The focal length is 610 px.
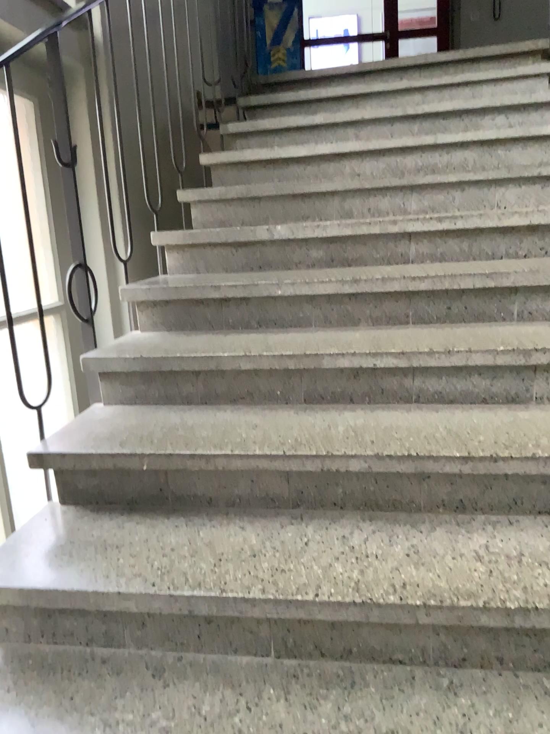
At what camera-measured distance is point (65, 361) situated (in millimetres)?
2705

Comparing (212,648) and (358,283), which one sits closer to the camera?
(212,648)

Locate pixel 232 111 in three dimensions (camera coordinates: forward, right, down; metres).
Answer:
(3.40, -0.23, -1.37)

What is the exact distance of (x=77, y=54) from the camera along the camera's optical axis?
1.87 metres

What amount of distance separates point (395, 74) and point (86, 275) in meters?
2.41

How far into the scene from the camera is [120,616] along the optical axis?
124 centimetres

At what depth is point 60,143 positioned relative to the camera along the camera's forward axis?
1779 mm

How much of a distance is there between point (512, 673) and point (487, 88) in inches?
105

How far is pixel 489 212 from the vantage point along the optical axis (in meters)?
2.17

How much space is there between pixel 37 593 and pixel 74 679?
0.60ft

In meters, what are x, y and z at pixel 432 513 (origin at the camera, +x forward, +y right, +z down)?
(1.41, 0.37, 0.36)

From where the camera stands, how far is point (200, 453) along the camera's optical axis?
1.45m

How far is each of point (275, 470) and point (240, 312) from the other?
0.74 meters

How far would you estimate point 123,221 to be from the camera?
212 centimetres

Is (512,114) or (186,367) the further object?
(512,114)

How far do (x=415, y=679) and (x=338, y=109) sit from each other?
269cm

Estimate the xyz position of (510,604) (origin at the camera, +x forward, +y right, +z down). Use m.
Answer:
(1.09, 0.42, 0.44)

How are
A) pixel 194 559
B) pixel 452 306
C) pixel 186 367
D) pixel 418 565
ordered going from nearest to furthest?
pixel 418 565
pixel 194 559
pixel 186 367
pixel 452 306

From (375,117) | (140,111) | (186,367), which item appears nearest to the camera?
(186,367)

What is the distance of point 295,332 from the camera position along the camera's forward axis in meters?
1.81

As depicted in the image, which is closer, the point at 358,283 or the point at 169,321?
the point at 358,283

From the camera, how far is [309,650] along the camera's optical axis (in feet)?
3.92

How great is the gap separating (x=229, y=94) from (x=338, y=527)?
2998 millimetres
